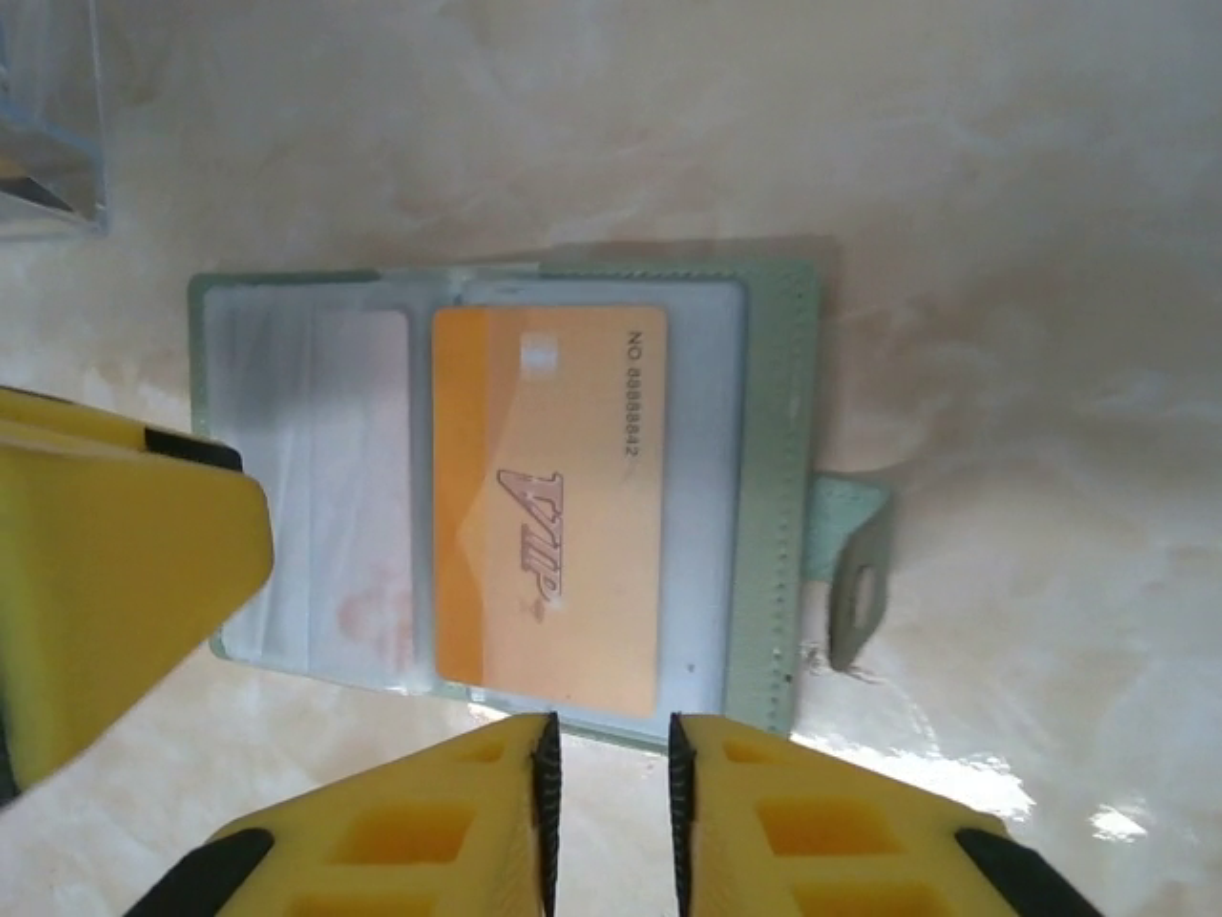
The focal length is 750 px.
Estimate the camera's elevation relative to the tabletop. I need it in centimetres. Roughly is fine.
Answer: 16 centimeters
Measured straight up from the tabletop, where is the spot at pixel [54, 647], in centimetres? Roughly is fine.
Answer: 11 centimeters
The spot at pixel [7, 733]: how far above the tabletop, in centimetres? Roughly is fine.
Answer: 11 centimeters
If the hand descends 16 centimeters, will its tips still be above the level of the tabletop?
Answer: no
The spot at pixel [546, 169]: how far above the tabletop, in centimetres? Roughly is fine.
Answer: 0 centimeters
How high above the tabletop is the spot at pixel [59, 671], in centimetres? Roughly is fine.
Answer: 11 centimeters
